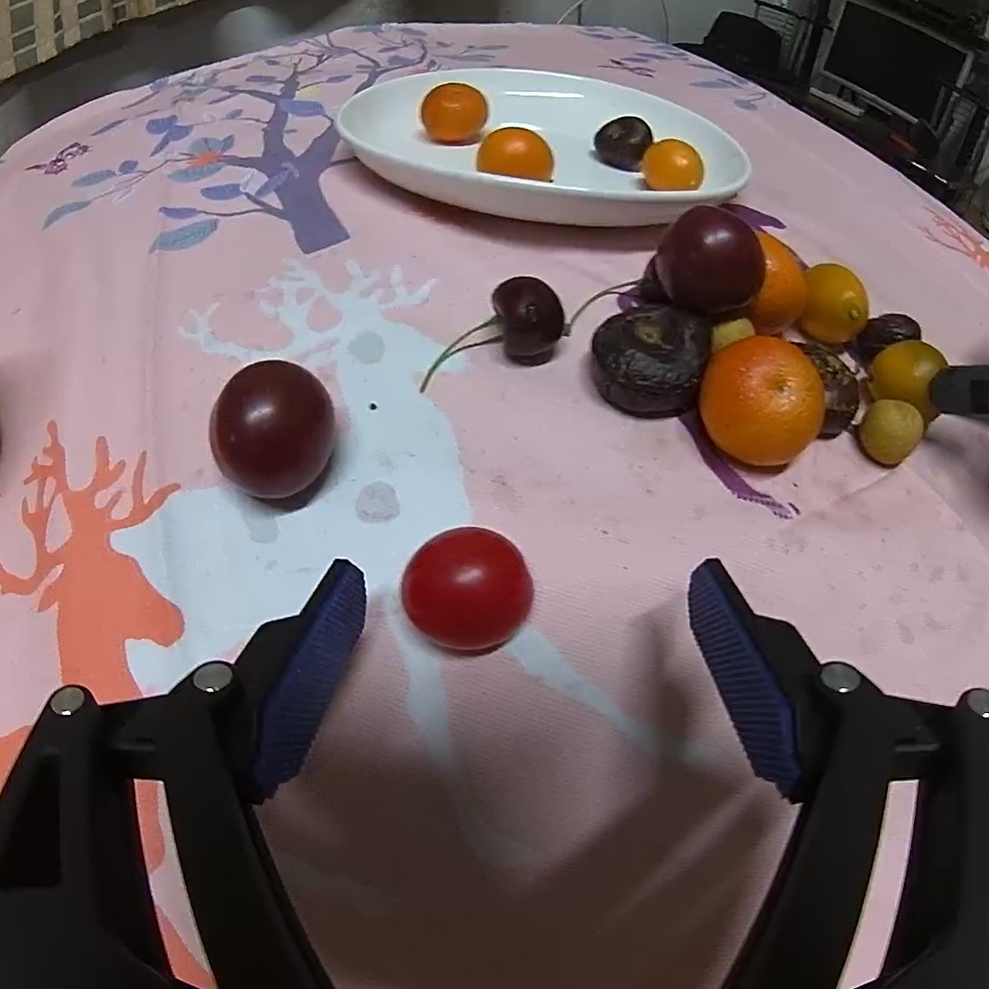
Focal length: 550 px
The depth of the red cherry tomato is 117 mm.
Edge to edge, the red cherry tomato spans 30 mm.
Along the camera's viewing axis, the white plate is 368 mm out.
The vector from the red cherry tomato at (467, 589) to the white plate at (560, 106) has a length of 383 mm.
